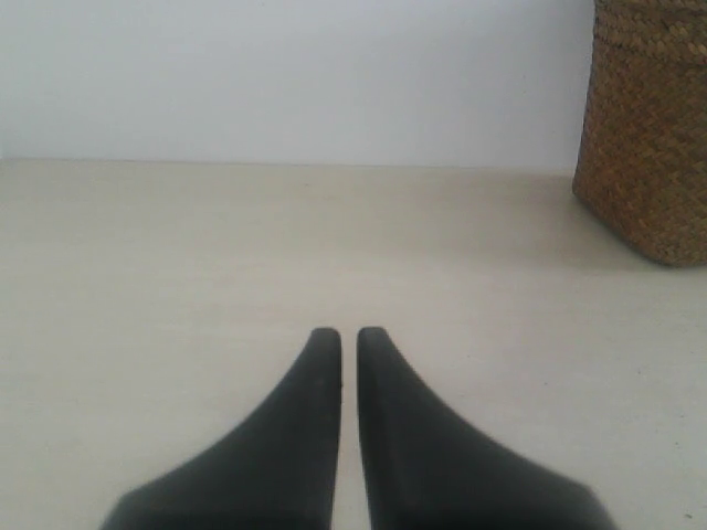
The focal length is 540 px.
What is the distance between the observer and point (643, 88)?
1.411 feet

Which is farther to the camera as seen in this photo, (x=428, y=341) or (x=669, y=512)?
(x=428, y=341)

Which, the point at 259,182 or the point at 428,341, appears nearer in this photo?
the point at 428,341

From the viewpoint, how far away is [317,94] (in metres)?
0.628

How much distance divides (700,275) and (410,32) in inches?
14.29

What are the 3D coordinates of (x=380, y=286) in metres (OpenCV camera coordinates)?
(0.025, 0.040, 0.464)

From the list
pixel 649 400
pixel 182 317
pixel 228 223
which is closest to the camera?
pixel 649 400

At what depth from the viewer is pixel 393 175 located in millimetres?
662

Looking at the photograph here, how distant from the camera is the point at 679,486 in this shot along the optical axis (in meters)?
0.302

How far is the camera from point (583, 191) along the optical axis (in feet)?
1.797

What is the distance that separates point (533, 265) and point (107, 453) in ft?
1.193

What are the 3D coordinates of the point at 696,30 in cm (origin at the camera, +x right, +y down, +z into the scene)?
(23.6, -14.4, 37.5)

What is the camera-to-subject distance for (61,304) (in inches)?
17.49

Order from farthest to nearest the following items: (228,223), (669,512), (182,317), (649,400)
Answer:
(228,223), (182,317), (649,400), (669,512)

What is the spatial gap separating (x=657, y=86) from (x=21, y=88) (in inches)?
26.55

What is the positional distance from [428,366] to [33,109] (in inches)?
22.95

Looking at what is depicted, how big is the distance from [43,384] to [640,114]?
19.13 inches

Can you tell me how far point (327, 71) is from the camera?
612 mm

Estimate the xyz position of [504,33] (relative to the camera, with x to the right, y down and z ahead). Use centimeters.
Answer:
(16.0, -21.7, 57.4)

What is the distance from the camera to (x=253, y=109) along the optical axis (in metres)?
0.647

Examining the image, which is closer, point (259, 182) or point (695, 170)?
point (695, 170)

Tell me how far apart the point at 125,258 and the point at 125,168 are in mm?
224

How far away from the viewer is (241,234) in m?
0.539
